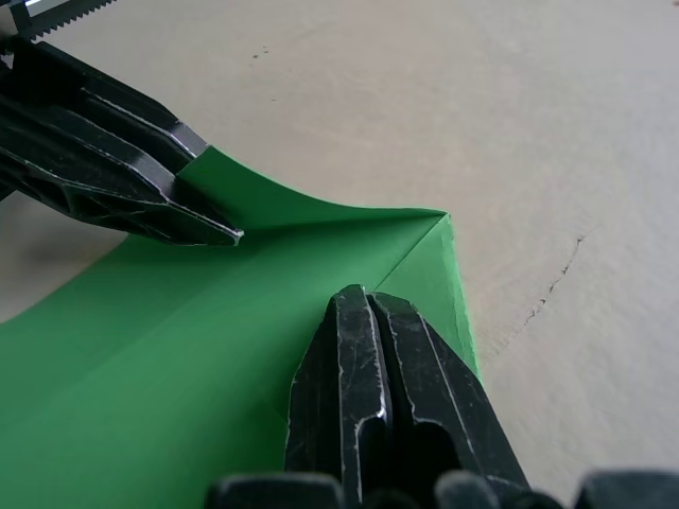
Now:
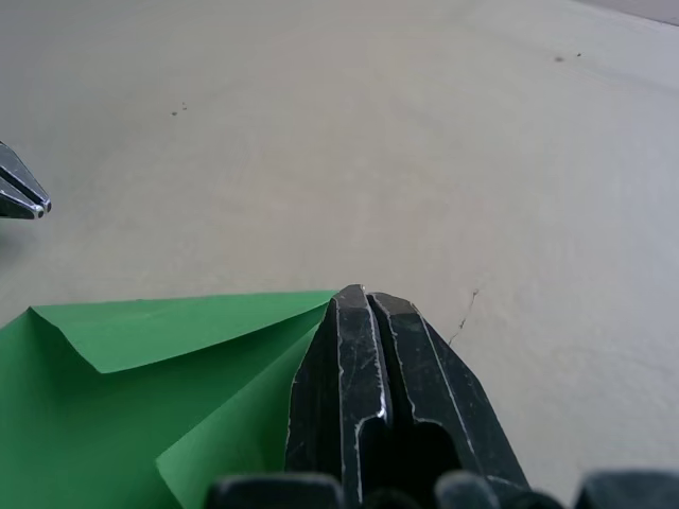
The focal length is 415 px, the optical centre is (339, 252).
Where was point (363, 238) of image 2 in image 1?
[454, 179]
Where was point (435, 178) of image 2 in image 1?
[533, 124]
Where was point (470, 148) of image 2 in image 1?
[572, 96]
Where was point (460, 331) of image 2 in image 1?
[563, 277]
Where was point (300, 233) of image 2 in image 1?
[387, 172]
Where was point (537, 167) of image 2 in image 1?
[651, 115]
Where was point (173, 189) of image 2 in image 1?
[255, 126]
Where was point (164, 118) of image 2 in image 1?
[247, 61]
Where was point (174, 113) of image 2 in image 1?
[254, 57]
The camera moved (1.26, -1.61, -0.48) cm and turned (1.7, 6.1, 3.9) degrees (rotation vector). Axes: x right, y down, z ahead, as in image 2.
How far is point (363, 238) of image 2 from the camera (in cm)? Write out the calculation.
In image 1: (454, 179)
Lens distortion: small
With the camera's turn undone = (454, 179) rotated by (-1.7, -6.1, -3.9) degrees = (403, 187)
Shift in y = 187 − 238 = -51 px
Pixels from centre = 187 − 252 = -65 px
Depth = (focal length × move down − pixels from centre × move ahead) ÷ shift = (415 × (-1.61) − (-65) × (-0.48)) ÷ (-51) = (-668.15 − 31.2) ÷ (-51) = -699.35 ÷ (-51) = 13.7 cm
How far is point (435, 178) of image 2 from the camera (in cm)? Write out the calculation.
In image 1: (533, 124)
Lens distortion: small
With the camera's turn undone = (533, 124) rotated by (-1.7, -6.1, -3.9) degrees = (472, 132)
Shift in y = 132 − 178 = -46 px
Pixels from centre = 132 − 252 = -120 px
Depth = (focal length × move down − pixels from centre × move ahead) ÷ shift = (415 × (-1.61) − (-120) × (-0.48)) ÷ (-46) = (-668.15 − 57.6) ÷ (-46) = -725.75 ÷ (-46) = 15.8 cm
